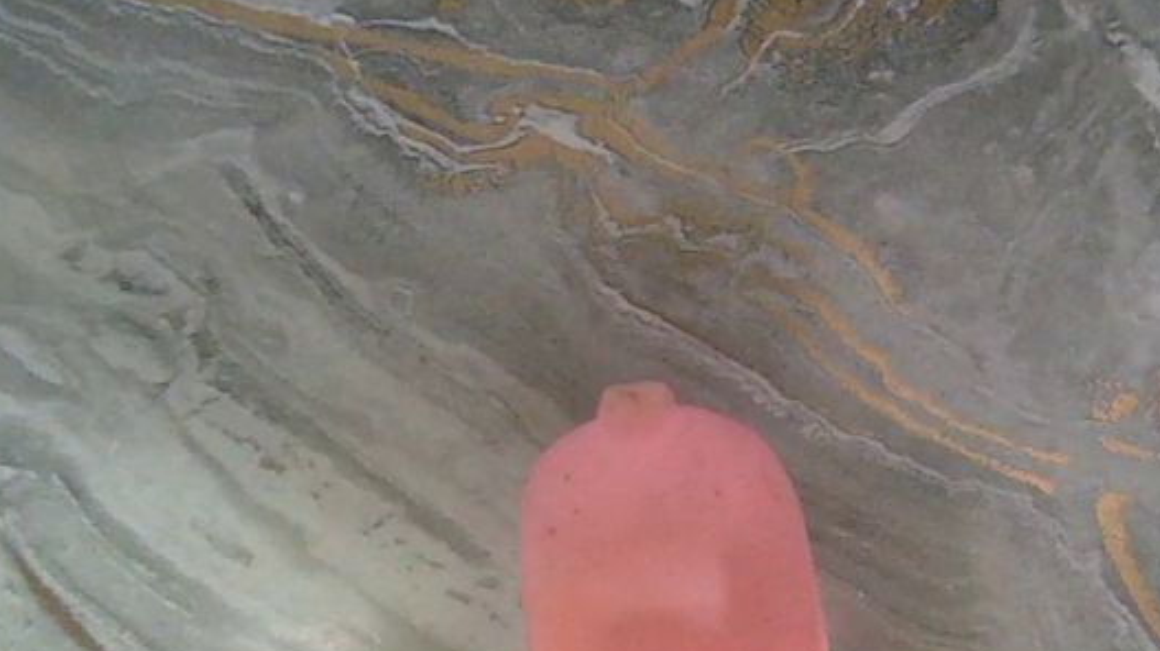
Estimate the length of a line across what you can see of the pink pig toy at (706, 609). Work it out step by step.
Actual size: about 2.9 cm
Opposite edges: (524, 599), (823, 617)
Size in the image = sqrt((823 - 524)^2 + (617 - 599)^2) = 300 px
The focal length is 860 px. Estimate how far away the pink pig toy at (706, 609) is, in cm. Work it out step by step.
Depth = focal length * actual size / size in the image = 860 * 2.9 / 300 = 8.3 cm
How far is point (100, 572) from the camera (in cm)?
10.8
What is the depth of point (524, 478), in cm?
10.4
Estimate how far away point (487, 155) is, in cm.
9.9
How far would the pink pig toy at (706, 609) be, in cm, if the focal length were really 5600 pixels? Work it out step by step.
Depth = focal length * actual size / size in the image = 5600 * 2.9 / 300 = 54.1 cm
